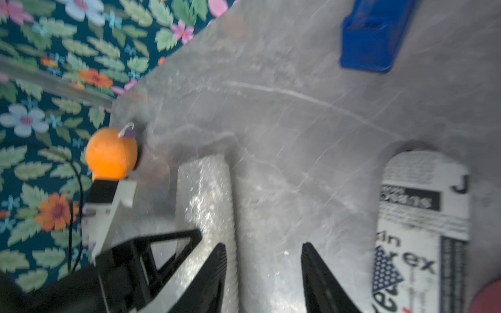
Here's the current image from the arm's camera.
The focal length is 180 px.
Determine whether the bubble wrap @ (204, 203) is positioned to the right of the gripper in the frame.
No
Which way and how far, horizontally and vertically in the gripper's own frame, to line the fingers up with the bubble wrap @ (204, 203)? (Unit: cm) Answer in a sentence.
Go 7.9 cm left and 8.5 cm down.
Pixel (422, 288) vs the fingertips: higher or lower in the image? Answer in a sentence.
Pixel (422, 288) is lower in the image.
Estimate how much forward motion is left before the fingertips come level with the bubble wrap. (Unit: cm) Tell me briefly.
Something like 13.0 cm.
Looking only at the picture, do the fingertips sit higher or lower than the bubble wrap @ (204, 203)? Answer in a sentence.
The fingertips are lower in the picture.
